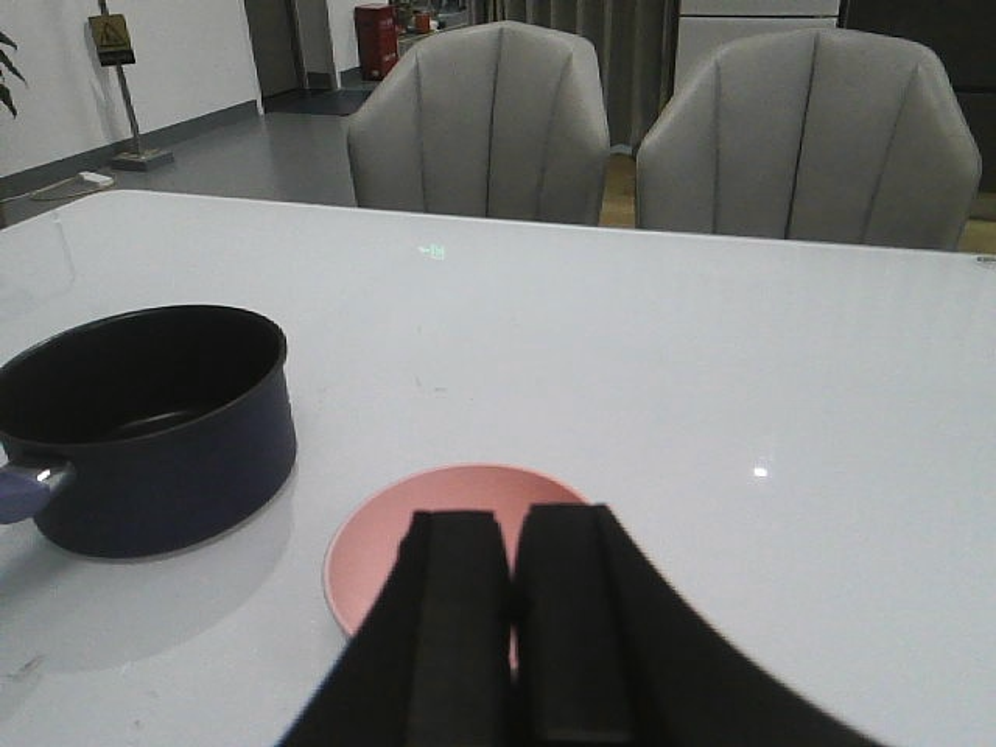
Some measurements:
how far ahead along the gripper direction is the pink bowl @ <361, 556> ~21.6 centimeters
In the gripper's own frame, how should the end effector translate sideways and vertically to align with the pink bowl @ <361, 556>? 6.9 centimeters left, then 15.1 centimeters down
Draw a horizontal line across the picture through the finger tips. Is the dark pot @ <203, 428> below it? no
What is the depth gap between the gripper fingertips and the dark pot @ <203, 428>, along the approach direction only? ~27.2 centimeters
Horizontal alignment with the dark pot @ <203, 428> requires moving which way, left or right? left
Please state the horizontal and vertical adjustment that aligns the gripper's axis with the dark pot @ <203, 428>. 16.0 centimeters left, then 11.0 centimeters down
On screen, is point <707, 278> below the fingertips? no
